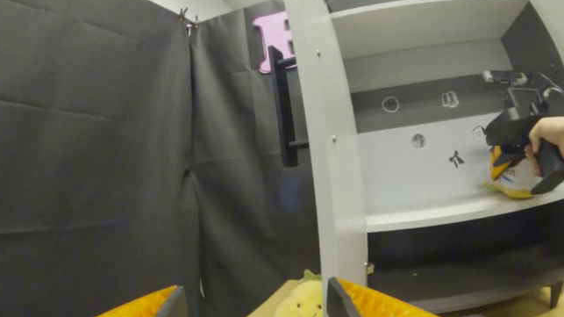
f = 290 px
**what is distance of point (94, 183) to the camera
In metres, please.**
0.803 metres

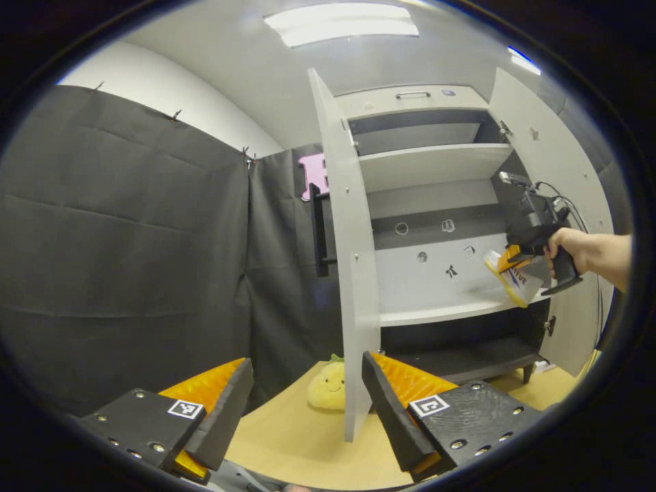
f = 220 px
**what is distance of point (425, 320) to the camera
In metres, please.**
0.459 metres

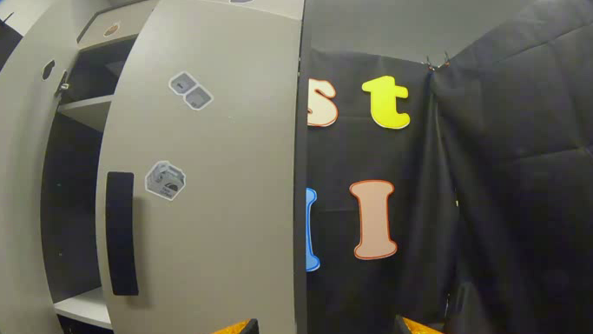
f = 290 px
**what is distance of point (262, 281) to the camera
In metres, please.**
0.344 metres

